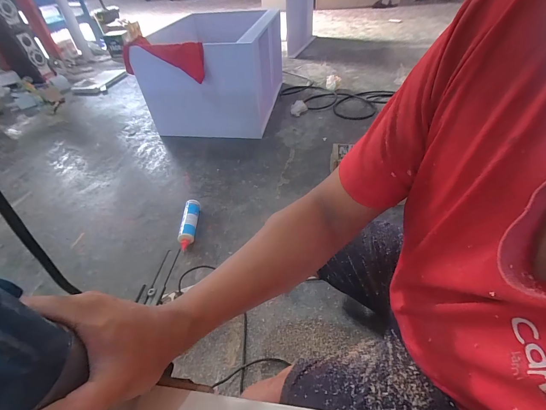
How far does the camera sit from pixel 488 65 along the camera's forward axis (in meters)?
0.200

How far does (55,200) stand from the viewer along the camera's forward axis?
56.03 inches

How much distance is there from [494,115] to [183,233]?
105.4 centimetres

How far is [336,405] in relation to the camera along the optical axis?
1.267ft

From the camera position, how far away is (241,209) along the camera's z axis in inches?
49.27

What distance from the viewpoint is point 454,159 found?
22.5cm

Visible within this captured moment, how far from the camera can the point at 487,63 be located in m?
0.200

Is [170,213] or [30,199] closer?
[170,213]

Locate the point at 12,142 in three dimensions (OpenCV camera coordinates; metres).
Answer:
(-2.081, -0.500, 2.094)

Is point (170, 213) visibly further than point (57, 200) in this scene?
No

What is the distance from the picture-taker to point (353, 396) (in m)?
0.392

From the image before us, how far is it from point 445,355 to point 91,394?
348 mm

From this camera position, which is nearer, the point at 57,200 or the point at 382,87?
the point at 57,200

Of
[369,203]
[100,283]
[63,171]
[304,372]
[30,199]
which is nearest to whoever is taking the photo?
[369,203]

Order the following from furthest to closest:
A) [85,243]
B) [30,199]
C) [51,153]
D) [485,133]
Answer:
[51,153], [30,199], [85,243], [485,133]

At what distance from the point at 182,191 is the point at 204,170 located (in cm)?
21.3

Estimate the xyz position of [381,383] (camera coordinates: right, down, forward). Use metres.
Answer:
(0.164, 0.268, 0.395)

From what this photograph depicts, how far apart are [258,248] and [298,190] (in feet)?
3.361

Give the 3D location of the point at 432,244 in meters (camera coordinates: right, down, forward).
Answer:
(0.164, 0.041, 0.270)

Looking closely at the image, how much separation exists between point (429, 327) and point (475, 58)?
0.293 m

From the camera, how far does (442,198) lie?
0.808ft

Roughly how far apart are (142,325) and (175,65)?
5.282ft

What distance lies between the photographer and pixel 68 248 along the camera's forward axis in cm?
115.4
